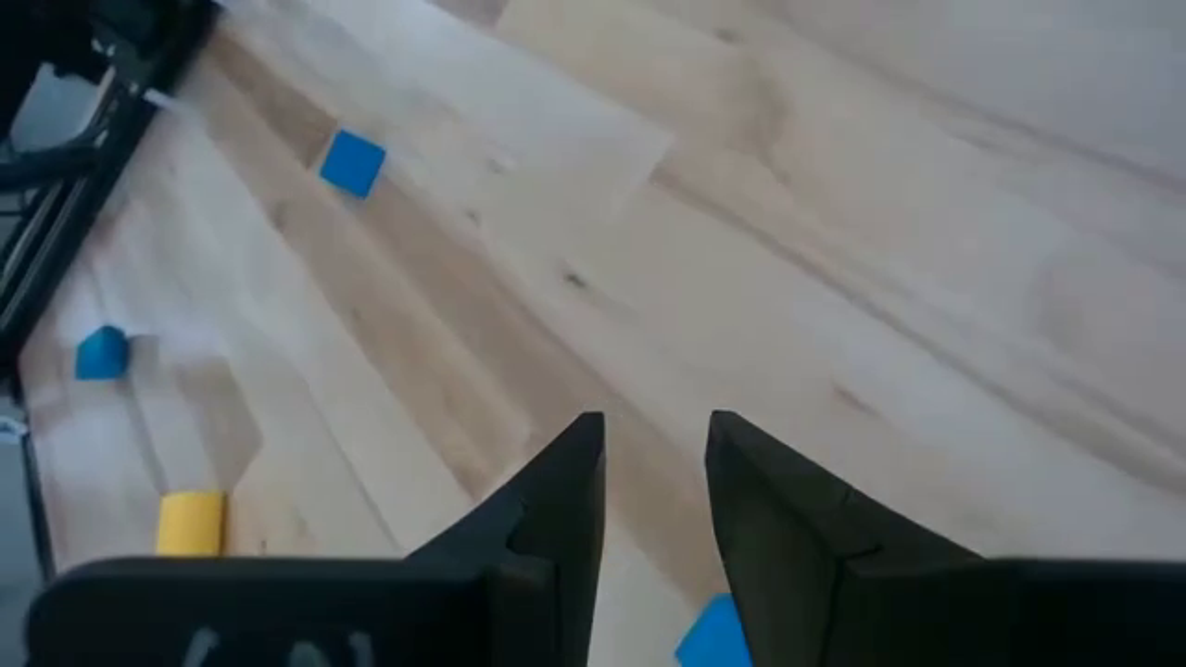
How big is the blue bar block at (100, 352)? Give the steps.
Physical size ≈ 3.8 cm
Edge pixels: (76, 352), (128, 352)
Apparent size = 128 − 76 = 52 px
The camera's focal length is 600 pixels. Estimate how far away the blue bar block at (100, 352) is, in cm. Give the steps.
Depth = focal length × physical size ÷ apparent size = 600 × 3.8 ÷ 52 = 43.8 cm
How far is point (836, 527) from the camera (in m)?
0.07
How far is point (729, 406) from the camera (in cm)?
21.0
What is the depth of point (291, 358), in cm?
35.5
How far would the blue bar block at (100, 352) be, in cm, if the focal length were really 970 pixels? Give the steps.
Depth = focal length × physical size ÷ apparent size = 970 × 3.8 ÷ 52 = 70.9 cm
